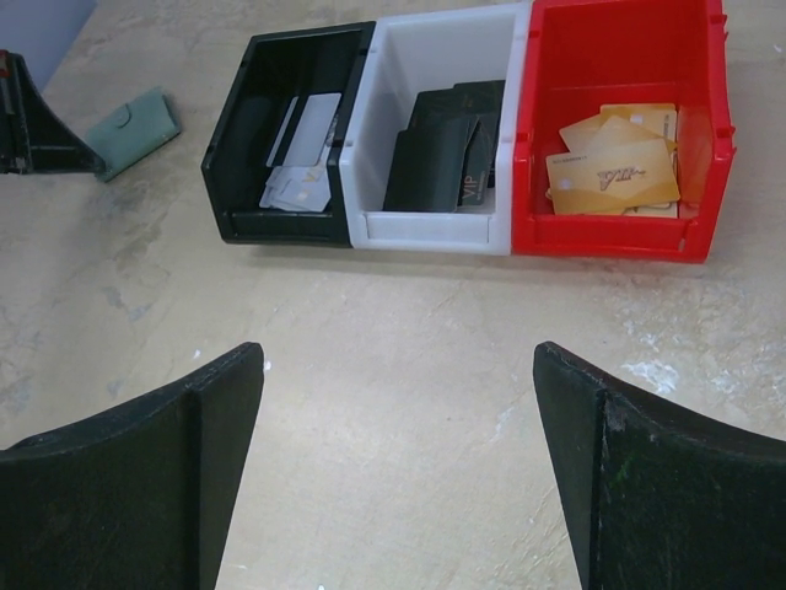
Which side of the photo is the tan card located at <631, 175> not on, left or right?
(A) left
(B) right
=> (A)
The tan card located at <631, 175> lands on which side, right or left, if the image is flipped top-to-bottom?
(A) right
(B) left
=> (A)
